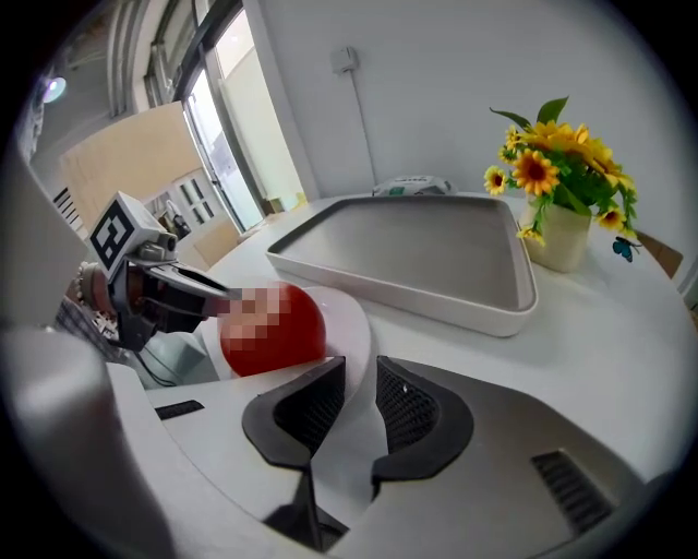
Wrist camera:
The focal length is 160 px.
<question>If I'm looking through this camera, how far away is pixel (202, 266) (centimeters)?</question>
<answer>101.8</answer>
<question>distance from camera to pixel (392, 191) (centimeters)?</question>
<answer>34.7</answer>
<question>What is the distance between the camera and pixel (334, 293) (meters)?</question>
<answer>0.189</answer>
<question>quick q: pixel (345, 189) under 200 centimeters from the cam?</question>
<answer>yep</answer>
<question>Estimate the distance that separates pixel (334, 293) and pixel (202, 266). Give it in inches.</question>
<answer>56.7</answer>
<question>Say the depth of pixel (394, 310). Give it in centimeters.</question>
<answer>16.0</answer>
